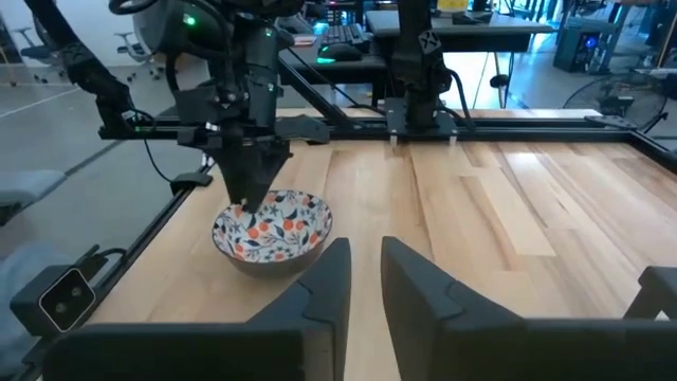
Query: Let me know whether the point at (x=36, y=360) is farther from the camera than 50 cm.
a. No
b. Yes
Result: a.
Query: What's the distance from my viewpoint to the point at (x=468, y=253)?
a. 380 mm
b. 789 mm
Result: a.
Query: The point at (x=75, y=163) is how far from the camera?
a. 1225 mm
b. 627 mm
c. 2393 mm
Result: c.
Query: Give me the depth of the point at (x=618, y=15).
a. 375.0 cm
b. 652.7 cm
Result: a.
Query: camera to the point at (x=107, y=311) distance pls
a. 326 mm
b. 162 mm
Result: a.
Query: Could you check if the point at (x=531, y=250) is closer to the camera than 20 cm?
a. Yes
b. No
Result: b.
